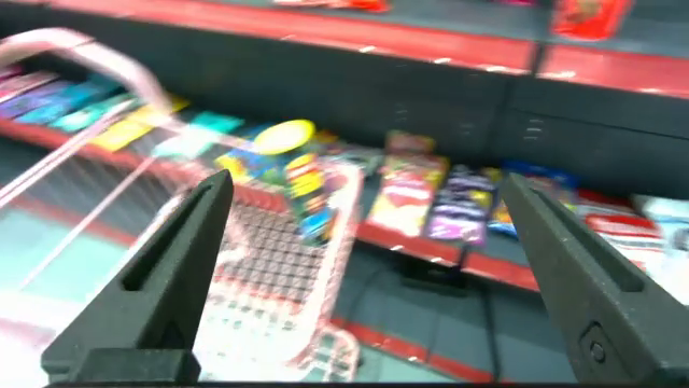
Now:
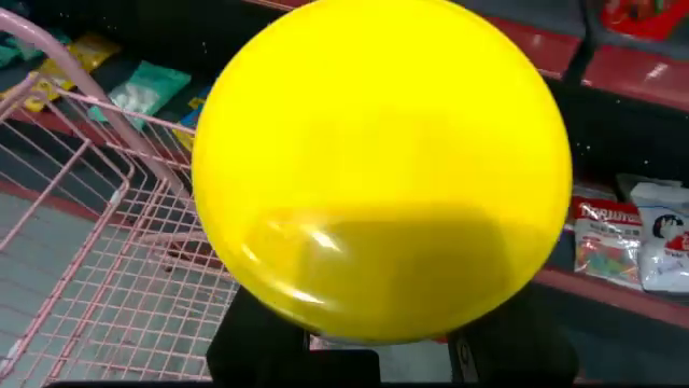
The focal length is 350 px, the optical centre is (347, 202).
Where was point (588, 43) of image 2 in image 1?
[542, 47]
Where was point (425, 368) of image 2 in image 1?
out of view
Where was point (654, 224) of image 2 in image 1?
[673, 237]
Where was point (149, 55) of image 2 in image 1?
[212, 106]
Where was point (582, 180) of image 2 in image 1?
[599, 201]
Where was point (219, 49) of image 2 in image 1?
[264, 97]
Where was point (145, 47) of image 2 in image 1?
[208, 101]
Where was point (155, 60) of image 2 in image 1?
[217, 110]
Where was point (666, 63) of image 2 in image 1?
[607, 55]
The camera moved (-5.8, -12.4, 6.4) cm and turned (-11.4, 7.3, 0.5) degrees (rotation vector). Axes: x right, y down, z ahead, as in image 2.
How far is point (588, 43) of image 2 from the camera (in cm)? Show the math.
Same point in image 1: (542, 47)
Lens distortion: small
With the camera's turn undone = (542, 47) rotated by (11.4, -7.3, -0.5) degrees = (504, -34)
Disparity in x = 504 - 588 = -84 px
Pixels from centre = 504 - 347 = 157 px
Depth = (focal length · move right - pixels from centre · move ahead) / disparity = (350 · (-5.8) - 157 · 6.4) / (-84) = (-2030 - 1004.8) / (-84) = -3034.8 / (-84) = 36.1 cm
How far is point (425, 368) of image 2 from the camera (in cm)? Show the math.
Same point in image 1: out of view, so can't triangulate
Depth ≈ 101.9 cm
